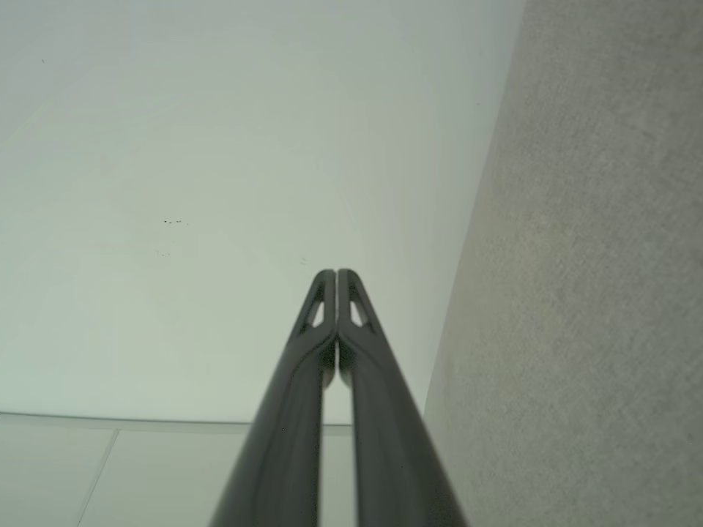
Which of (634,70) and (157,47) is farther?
(157,47)

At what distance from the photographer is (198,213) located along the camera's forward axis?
53.8 cm

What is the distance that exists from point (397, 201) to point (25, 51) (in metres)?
0.535

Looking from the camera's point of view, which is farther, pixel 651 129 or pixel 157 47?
pixel 157 47

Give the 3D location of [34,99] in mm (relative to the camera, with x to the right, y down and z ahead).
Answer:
(-427, -222, 441)

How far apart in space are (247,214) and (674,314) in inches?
19.77

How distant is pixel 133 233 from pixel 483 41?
578 mm

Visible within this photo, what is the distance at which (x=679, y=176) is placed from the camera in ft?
0.474

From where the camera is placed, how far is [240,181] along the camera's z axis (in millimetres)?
514

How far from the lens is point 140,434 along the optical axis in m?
0.786

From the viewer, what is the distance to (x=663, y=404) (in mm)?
147

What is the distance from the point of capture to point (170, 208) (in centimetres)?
53.2

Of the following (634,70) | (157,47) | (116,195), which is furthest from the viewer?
(116,195)

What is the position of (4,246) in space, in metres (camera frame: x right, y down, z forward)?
(-0.578, -0.029, 0.546)

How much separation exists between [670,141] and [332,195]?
16.48 inches

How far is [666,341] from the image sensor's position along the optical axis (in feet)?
0.490

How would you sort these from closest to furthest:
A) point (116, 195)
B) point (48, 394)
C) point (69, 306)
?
point (116, 195)
point (69, 306)
point (48, 394)

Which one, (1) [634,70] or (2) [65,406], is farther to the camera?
(2) [65,406]

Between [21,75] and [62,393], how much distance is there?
65.8 cm

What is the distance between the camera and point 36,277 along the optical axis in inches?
22.79

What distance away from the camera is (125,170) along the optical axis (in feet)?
1.635

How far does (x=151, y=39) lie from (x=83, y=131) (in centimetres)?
16.2

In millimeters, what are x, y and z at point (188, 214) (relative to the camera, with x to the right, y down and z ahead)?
(-253, -77, 539)
